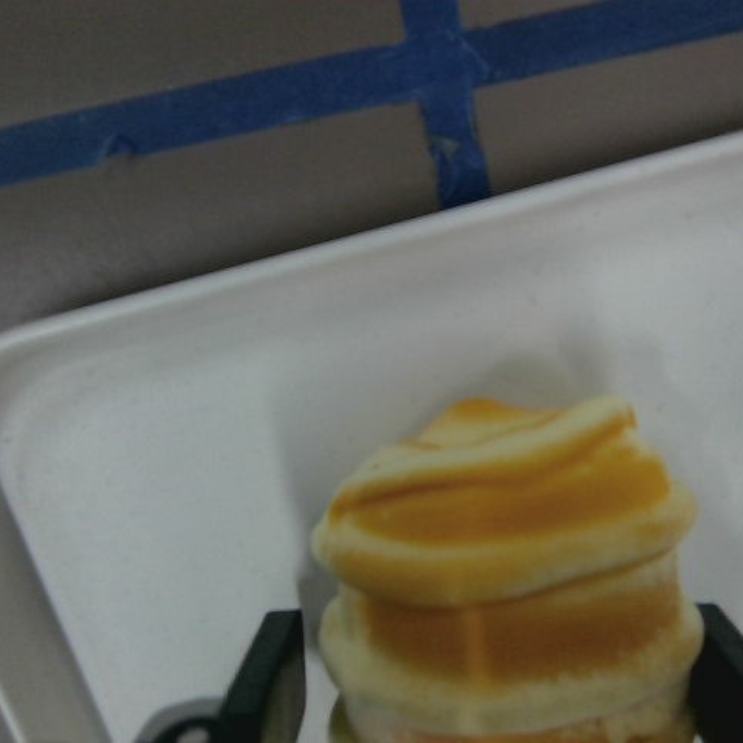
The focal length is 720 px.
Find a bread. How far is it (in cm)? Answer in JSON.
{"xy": [499, 545], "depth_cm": 10.9}
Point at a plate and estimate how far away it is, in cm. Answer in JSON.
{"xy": [144, 449], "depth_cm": 14.3}
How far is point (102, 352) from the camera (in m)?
0.137
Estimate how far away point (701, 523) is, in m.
0.149
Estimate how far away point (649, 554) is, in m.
0.112
